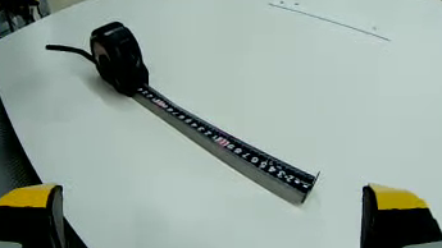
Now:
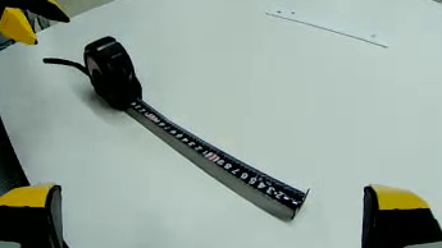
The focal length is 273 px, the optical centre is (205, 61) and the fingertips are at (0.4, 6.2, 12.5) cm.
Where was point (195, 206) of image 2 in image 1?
[205, 190]
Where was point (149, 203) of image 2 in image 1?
[158, 188]
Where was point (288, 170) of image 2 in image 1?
[296, 155]
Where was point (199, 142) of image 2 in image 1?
[208, 127]
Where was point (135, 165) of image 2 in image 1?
[143, 150]
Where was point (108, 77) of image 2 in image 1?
[115, 62]
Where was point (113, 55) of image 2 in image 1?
[121, 40]
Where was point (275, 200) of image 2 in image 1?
[285, 183]
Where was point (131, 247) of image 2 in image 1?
[139, 232]
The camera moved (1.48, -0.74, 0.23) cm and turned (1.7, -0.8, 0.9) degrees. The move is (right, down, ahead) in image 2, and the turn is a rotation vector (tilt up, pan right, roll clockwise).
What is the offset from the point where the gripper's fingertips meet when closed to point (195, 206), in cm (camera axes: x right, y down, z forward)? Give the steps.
Match in image 1: (205, 190)
Lens distortion: too large to triangulate
Depth ≈ 22.6 cm
Right of the camera ≈ -0.9 cm
Down from the camera ≈ 13.3 cm
From the fingertips = (right, down, depth) − fingertips = (-0.9, 13.3, 22.6) − (0.4, 6.2, 12.5) = (-1.3, 7.1, 10.1) cm
Between the fingers? no
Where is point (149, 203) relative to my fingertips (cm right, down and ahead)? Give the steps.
Match in image 1: (158, 188)
Lens distortion: too large to triangulate
Depth ≈ 22.8 cm
Right of the camera ≈ -5.3 cm
Down from the camera ≈ 13.4 cm
From the fingertips = (right, down, depth) − fingertips = (-5.3, 13.4, 22.8) − (0.4, 6.2, 12.5) = (-5.7, 7.2, 10.3) cm
Between the fingers? no
